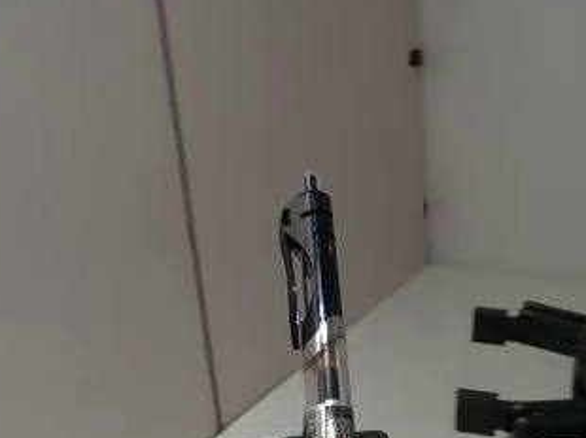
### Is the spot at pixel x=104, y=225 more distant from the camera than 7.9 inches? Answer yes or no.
yes

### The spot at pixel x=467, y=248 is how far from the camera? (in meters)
approximately 0.890 meters

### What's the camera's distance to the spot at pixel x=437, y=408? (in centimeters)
approximately 62.4 centimeters

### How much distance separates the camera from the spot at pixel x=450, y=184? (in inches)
approximately 34.4 inches

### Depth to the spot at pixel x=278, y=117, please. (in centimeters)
approximately 63.6 centimeters

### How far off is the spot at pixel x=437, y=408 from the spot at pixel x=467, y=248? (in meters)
approximately 0.306 meters

